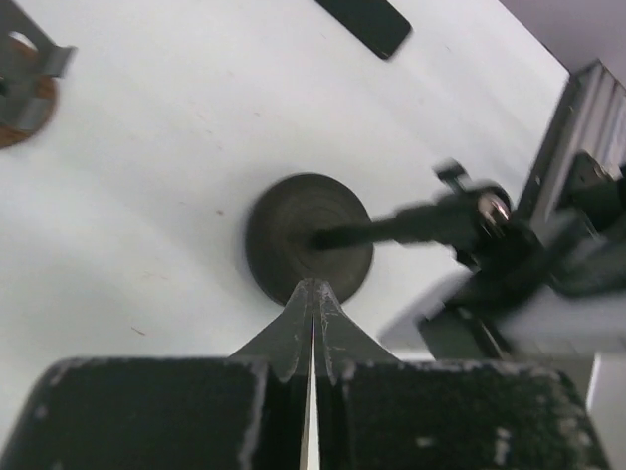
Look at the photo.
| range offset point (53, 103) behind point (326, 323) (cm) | 18.0 |
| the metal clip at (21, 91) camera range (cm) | 24.5 |
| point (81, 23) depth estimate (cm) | 31.0 |
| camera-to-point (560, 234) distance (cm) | 15.2 |
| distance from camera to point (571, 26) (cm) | 59.4 |
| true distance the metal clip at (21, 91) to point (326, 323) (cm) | 26.2 |
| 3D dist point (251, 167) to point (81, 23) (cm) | 17.5 |
